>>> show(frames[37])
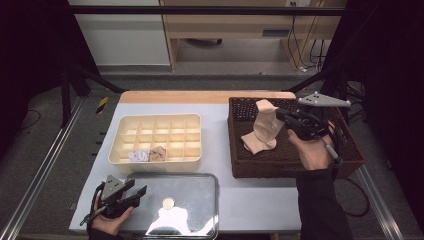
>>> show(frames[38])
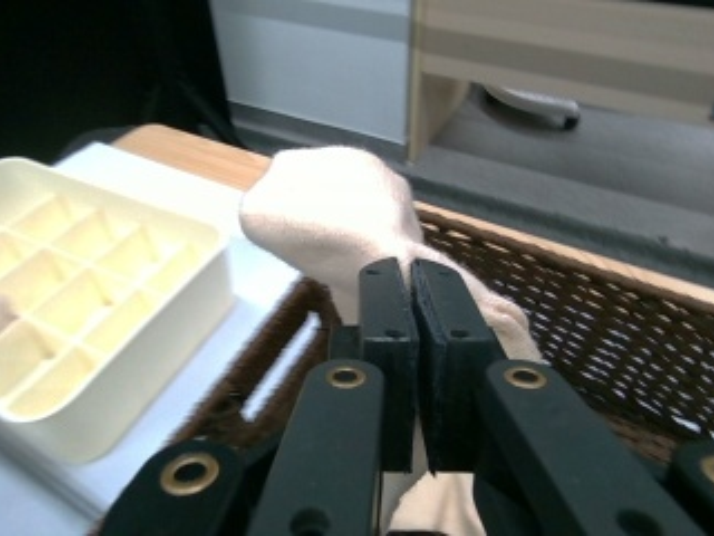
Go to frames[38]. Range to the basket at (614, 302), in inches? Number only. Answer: 11.9
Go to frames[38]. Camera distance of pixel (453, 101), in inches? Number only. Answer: 73.9
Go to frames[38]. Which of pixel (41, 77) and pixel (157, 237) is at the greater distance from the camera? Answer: pixel (41, 77)
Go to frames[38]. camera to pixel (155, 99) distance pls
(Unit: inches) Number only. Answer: 60.8
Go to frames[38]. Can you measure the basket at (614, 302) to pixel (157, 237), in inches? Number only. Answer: 15.1
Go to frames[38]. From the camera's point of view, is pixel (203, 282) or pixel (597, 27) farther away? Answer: pixel (597, 27)
